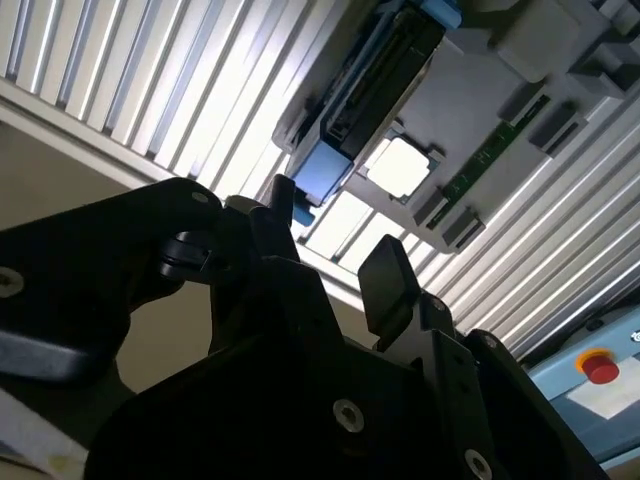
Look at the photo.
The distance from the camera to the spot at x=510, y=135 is 12.1 inches.
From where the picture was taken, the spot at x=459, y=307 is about 16.8 inches away.
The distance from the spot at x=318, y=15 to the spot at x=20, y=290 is 11.7 inches.
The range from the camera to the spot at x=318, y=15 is 11.7 inches.
